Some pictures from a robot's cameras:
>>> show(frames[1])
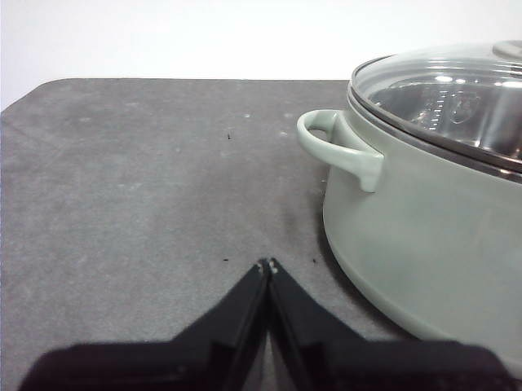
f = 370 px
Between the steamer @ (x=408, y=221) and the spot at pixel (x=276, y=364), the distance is 12.5 cm.
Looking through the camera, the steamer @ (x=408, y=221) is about 20.1 cm away.
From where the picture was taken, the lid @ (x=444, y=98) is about 32.9 cm away.
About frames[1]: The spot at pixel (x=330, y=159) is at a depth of 21.0 cm.
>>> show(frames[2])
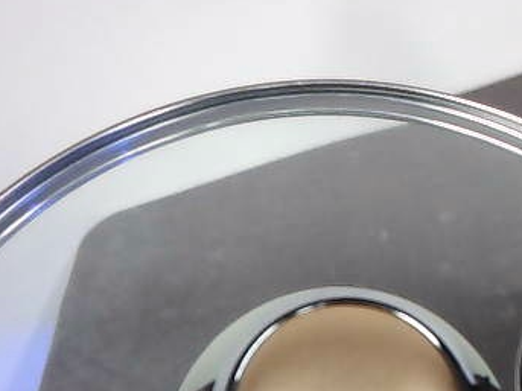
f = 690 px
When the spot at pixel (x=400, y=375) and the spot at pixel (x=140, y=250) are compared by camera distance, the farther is the spot at pixel (x=140, y=250).
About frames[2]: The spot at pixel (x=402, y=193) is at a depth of 70.7 cm.
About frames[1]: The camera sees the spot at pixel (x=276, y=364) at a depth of 10.7 cm.
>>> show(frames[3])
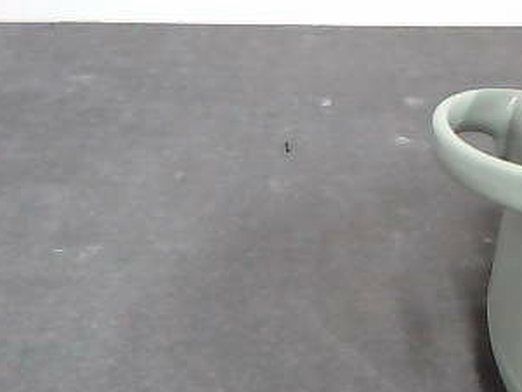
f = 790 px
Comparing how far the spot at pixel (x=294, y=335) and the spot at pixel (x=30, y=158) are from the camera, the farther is the spot at pixel (x=30, y=158).
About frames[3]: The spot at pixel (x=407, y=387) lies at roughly 30.6 cm from the camera.
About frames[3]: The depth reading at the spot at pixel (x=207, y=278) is 38.4 cm.
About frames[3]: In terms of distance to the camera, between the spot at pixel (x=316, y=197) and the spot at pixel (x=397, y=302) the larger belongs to the spot at pixel (x=316, y=197).
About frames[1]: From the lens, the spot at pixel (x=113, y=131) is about 51.4 cm away.
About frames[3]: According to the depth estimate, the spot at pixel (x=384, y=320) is 34.6 cm from the camera.
